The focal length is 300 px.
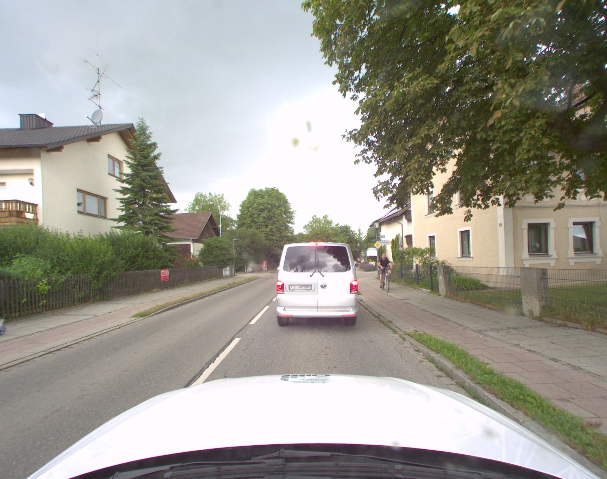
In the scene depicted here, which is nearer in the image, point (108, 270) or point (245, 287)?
point (108, 270)

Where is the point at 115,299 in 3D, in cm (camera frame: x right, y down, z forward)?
(-744, 237, 1179)

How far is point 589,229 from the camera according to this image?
13292 mm

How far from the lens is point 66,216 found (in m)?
15.5

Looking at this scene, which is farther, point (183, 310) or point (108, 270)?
point (108, 270)

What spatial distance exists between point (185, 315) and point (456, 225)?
14.5m

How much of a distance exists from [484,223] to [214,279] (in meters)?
18.7

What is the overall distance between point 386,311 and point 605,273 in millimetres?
11121

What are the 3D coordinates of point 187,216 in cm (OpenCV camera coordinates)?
(-1737, -336, 4533)

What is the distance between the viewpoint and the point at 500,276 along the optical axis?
1311 cm

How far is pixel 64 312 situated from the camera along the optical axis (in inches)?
357

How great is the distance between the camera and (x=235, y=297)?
12980mm

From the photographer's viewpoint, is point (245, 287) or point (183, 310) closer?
point (183, 310)

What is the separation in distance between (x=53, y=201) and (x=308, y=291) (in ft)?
49.5

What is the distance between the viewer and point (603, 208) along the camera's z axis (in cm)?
1315

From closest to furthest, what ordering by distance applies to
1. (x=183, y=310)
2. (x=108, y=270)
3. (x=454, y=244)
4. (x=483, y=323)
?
(x=483, y=323)
(x=183, y=310)
(x=108, y=270)
(x=454, y=244)

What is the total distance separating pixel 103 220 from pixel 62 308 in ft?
34.4

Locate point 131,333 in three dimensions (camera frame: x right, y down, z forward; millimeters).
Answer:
(-3768, 2041, 6462)

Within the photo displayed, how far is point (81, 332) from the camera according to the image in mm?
6578

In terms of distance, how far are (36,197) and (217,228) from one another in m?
34.5

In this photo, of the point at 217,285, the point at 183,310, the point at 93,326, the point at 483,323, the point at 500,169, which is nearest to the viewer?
the point at 500,169

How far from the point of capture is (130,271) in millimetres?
14805

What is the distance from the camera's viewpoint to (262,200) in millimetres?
52576
